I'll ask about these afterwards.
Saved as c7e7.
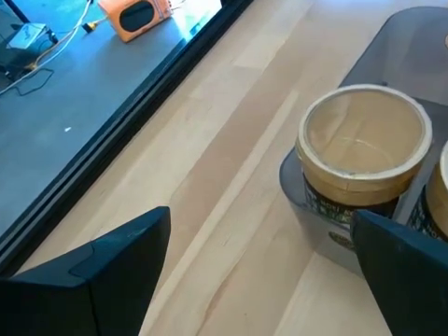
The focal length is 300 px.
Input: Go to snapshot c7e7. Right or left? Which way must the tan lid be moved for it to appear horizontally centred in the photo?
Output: left
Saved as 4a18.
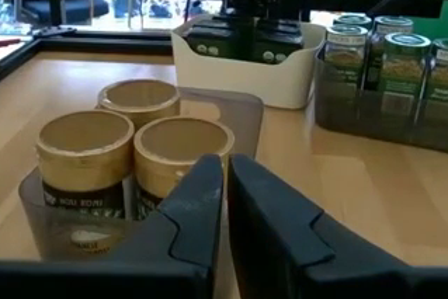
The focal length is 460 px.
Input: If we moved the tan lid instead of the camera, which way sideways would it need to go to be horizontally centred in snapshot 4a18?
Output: right
